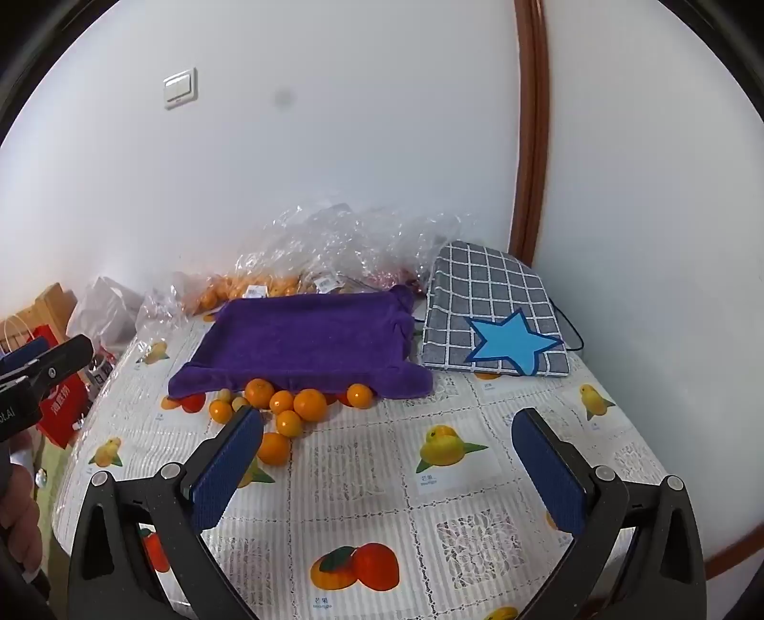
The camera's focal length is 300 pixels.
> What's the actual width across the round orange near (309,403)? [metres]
0.042 m
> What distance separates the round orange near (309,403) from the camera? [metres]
0.340 m
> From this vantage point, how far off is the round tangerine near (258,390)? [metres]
0.356 m
